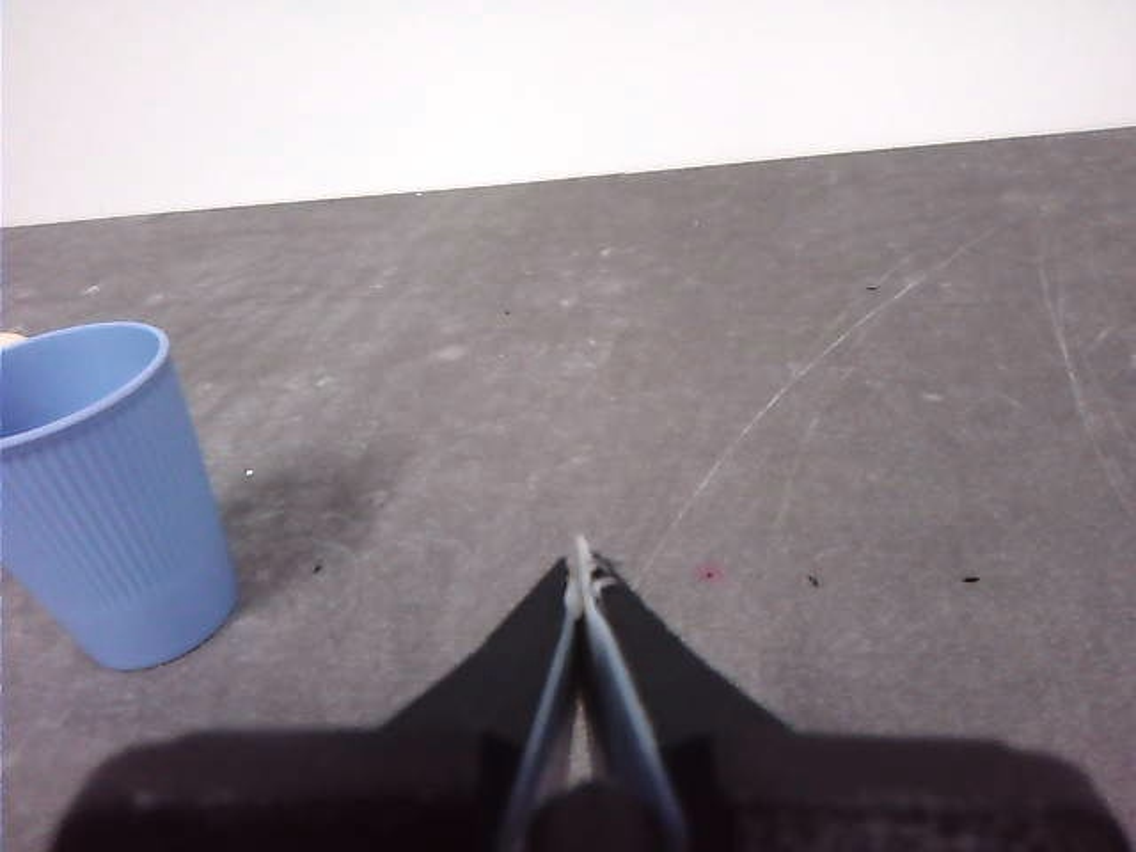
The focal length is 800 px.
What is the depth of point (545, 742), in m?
0.093
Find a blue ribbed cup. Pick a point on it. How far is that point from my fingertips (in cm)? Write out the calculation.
Where the fingertips would meet: pixel (581, 577), depth ≈ 13.4 cm
Blue ribbed cup: pixel (112, 533), depth ≈ 25.6 cm
Ahead = object depth - fingertip depth = 25.6 - 13.4 = 12.2 cm
Right of the fingertips ≈ -14.9 cm
Down from the fingertips ≈ 0.9 cm
Total distance = sqrt(ahead^2 + right^2 + down^2) = sqrt(12.2^2 + (-14.9)^2 + 0.9^2) = 19.3 cm
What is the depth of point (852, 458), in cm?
34.0
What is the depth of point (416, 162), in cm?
73.3
